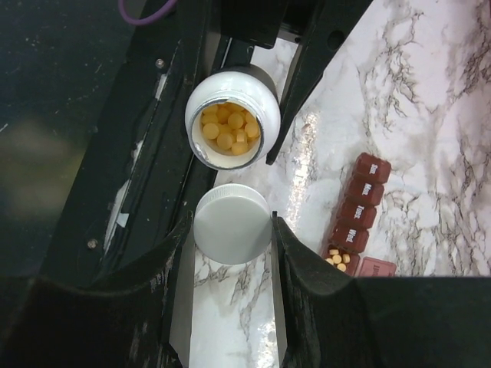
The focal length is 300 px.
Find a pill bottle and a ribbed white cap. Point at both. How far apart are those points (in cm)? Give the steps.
Pill bottle: at (244, 86), depth: about 14.5 cm
Ribbed white cap: at (232, 226), depth: about 14.2 cm
Difference in the image plane: about 6.7 cm
Depth difference = 14.5 - 14.2 = 0.3 cm
Distance = sqrt(difference in the image plane^2 + depth difference^2) = sqrt(6.7^2 + 0.3^2) = 6.7 cm
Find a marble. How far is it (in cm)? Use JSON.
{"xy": [403, 93], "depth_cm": 40.0}
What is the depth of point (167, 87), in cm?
38.5
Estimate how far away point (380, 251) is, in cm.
35.0
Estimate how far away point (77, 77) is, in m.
0.382
